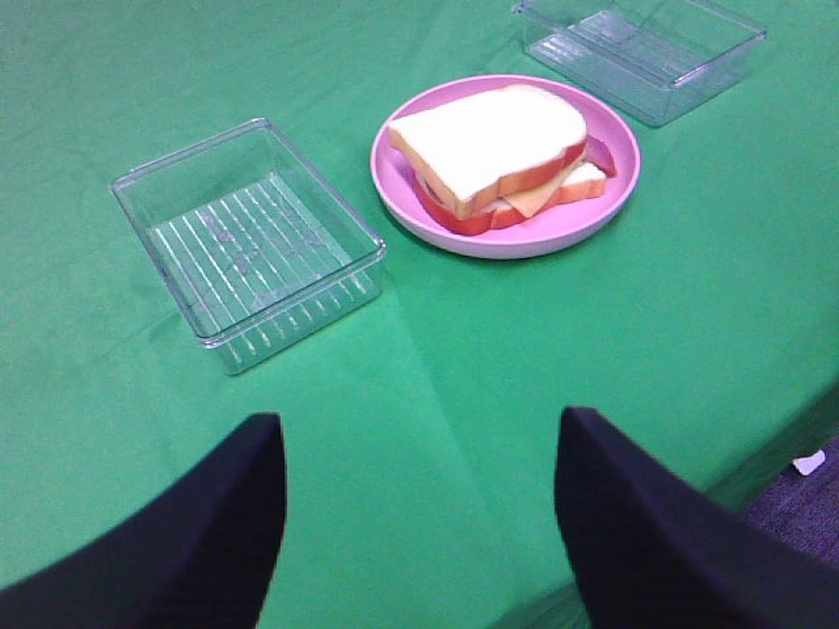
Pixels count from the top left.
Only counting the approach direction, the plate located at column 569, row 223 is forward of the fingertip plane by 38.0cm.
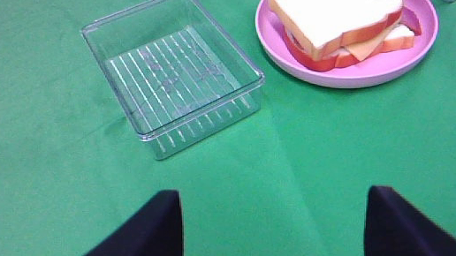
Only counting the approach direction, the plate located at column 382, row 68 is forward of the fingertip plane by 37.2cm.
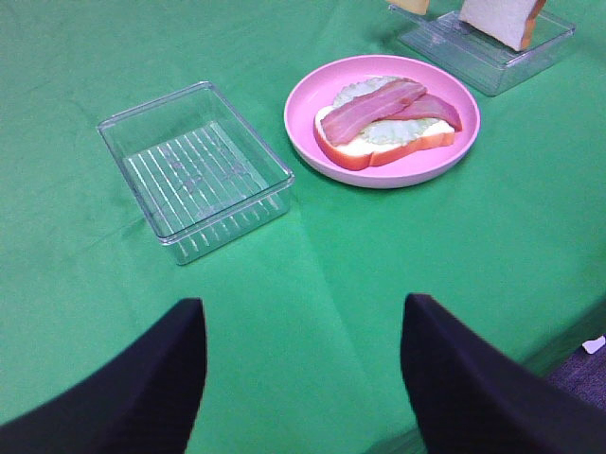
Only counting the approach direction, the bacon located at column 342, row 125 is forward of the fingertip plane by 40.0cm.
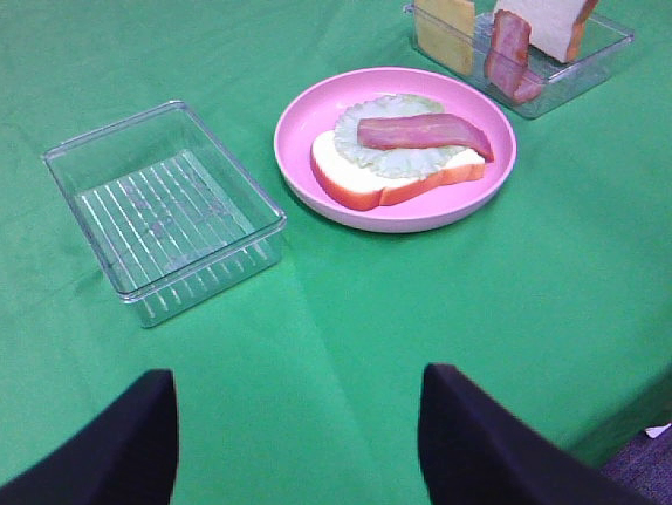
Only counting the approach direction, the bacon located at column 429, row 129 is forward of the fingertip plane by 42.0cm.
